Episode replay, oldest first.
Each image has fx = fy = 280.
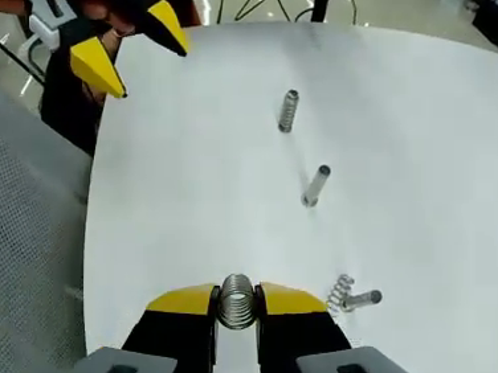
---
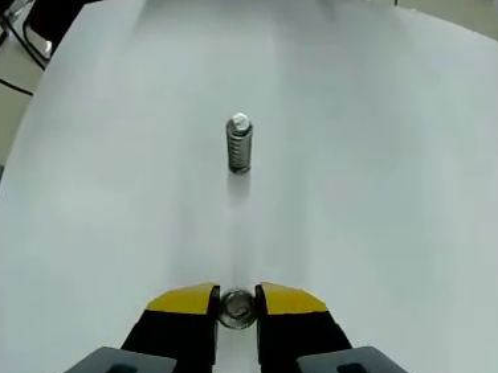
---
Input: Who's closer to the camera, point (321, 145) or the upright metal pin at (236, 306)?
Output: The upright metal pin at (236, 306).
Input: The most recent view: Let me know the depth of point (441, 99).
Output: 25 centimeters.
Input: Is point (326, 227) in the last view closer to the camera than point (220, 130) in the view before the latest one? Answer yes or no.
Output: Yes.
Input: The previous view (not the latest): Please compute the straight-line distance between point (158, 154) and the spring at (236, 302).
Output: 23 centimeters.
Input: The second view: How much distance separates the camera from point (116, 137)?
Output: 21 centimeters.
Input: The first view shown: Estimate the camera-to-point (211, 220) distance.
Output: 27 centimeters.
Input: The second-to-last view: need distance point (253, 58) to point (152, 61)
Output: 16 centimeters.
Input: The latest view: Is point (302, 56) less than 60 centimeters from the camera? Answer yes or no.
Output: Yes.
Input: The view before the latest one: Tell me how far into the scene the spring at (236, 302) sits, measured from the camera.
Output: 12 centimeters.
